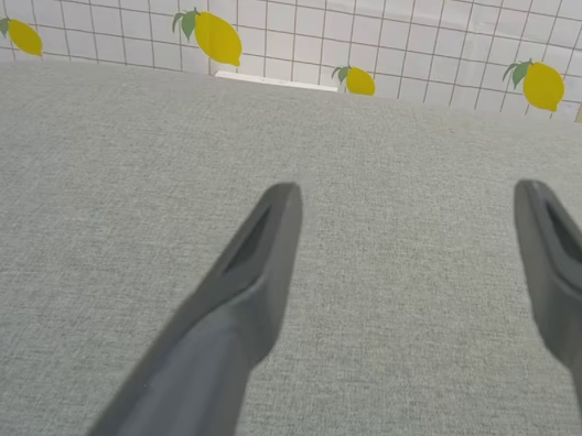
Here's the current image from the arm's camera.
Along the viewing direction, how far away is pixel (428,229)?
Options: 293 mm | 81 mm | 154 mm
293 mm
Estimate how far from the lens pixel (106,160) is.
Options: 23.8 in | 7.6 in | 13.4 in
13.4 in
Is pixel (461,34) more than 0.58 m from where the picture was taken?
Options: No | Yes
Yes
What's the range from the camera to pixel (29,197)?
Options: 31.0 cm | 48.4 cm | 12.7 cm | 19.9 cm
31.0 cm
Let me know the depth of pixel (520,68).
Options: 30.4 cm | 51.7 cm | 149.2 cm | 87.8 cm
87.8 cm
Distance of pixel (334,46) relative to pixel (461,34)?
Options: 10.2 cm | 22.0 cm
22.0 cm
